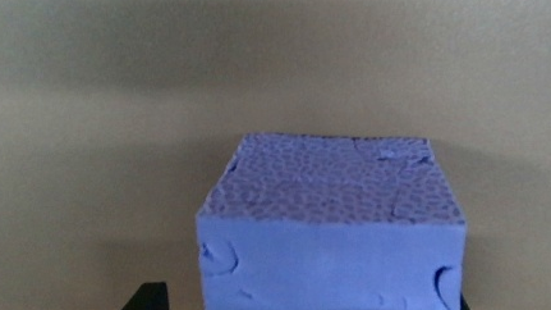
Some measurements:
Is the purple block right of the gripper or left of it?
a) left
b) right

b

